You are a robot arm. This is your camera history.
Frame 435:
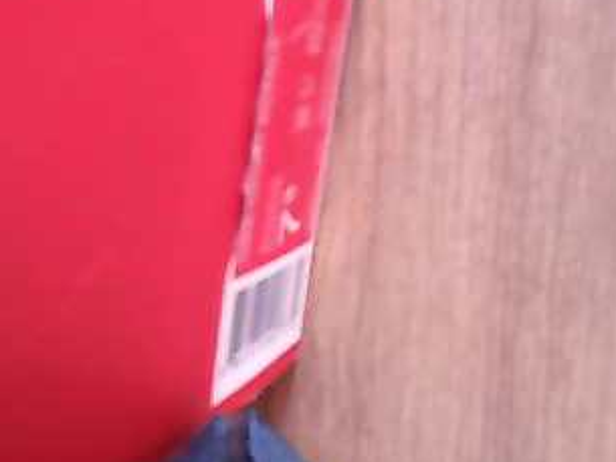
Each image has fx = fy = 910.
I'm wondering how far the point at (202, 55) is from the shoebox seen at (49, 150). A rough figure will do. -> 3 centimeters
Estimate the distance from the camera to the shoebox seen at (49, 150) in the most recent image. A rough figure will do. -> 8 centimeters
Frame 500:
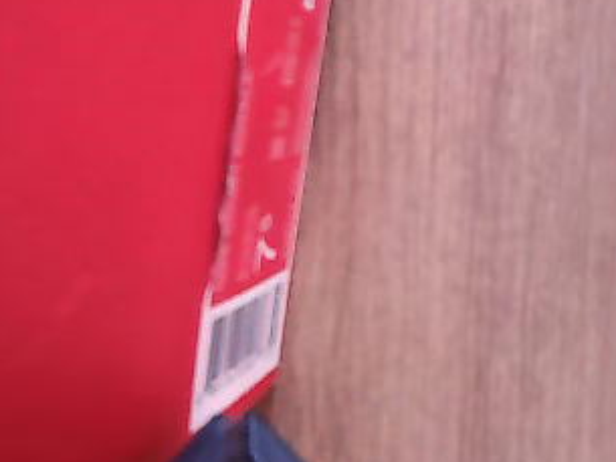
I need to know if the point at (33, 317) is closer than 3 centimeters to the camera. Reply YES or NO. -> NO
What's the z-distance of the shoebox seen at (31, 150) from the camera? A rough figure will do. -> 8 centimeters
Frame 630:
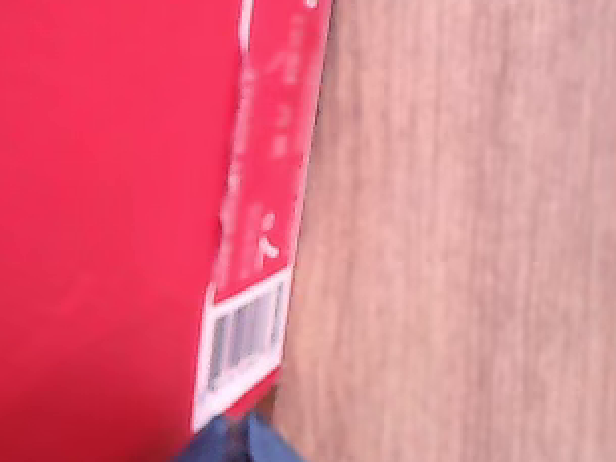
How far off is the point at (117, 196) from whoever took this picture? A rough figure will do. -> 10 centimeters
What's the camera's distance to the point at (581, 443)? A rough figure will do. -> 16 centimeters
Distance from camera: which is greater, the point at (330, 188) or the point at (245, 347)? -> the point at (330, 188)
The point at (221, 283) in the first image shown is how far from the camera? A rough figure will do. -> 12 centimeters
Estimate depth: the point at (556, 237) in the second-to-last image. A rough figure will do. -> 16 centimeters
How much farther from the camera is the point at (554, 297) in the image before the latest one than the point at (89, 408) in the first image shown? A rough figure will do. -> 7 centimeters
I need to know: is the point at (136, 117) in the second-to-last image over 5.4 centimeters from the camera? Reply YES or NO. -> YES
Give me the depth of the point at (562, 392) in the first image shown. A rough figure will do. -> 16 centimeters
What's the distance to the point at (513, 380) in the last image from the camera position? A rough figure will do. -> 17 centimeters
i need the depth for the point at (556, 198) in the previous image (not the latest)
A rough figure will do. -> 16 centimeters
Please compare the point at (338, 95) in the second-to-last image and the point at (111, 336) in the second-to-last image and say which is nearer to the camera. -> the point at (111, 336) in the second-to-last image
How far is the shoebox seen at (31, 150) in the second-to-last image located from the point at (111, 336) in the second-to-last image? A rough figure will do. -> 3 centimeters
